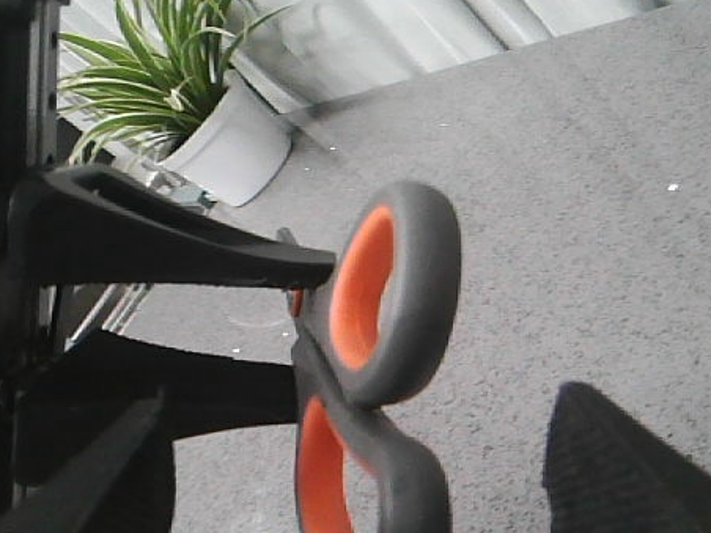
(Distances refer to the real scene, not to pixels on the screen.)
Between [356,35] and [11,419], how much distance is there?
2.854ft

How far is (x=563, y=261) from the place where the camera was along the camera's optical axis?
0.525m

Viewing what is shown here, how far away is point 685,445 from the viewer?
0.374m

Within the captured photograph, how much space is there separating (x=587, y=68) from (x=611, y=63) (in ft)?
0.081

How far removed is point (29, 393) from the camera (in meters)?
0.198

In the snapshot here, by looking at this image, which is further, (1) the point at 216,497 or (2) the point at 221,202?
(2) the point at 221,202

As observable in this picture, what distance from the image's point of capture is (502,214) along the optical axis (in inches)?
24.44

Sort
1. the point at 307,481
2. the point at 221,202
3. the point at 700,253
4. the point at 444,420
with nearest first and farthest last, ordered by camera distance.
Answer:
the point at 307,481
the point at 700,253
the point at 444,420
the point at 221,202

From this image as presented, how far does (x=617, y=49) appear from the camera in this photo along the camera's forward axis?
65.1 cm

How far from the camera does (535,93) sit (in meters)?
0.708

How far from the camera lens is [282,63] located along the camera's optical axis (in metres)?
1.146

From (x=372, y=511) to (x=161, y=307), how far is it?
0.721 meters

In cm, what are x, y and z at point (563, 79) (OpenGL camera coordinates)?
(18.6, 16.7, -68.3)

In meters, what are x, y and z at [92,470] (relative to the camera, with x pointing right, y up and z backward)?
(-0.031, -0.024, -0.092)

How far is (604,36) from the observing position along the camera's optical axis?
679 mm

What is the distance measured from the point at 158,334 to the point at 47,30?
3.015 ft

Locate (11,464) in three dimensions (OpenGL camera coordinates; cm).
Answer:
(-8.8, -5.1, -20.2)

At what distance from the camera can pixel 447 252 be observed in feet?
0.401

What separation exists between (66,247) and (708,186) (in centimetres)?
40.5

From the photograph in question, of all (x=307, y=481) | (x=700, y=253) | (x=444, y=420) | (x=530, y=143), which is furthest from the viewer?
(x=530, y=143)

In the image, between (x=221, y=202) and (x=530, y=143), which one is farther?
(x=221, y=202)

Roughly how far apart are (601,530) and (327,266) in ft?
0.383

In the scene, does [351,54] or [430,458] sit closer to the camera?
[430,458]
